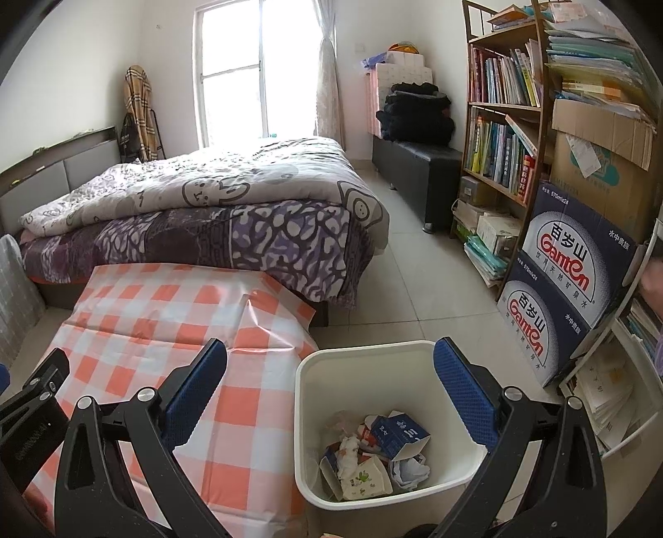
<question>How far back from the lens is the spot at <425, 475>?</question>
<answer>It's 31.0 centimetres away.</answer>
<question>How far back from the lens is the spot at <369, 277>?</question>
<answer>It's 94.3 centimetres away.</answer>
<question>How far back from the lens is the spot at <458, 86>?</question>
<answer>It's 120.6 centimetres away.</answer>
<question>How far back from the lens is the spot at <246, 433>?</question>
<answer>It's 24.9 centimetres away.</answer>
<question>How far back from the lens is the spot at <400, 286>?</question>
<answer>It's 89.3 centimetres away.</answer>
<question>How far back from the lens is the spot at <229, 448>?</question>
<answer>It's 22.9 centimetres away.</answer>
